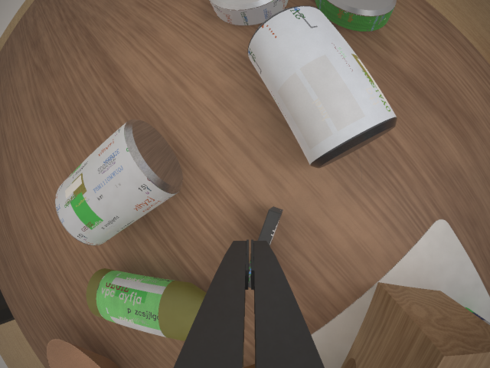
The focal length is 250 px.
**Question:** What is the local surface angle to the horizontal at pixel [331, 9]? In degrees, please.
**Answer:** 90 degrees

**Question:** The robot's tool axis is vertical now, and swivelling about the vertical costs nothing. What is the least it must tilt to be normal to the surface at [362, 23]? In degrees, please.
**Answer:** 90 degrees

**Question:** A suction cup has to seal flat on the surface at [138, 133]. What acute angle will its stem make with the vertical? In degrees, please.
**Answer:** 90 degrees

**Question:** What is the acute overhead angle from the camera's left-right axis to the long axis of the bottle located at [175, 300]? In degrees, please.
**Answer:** 1 degree

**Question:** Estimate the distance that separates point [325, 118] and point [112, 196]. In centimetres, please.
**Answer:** 16.0 centimeters

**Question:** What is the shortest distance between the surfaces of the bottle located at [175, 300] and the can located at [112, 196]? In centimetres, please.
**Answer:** 2.9 centimeters

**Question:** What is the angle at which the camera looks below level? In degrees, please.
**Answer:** 79 degrees

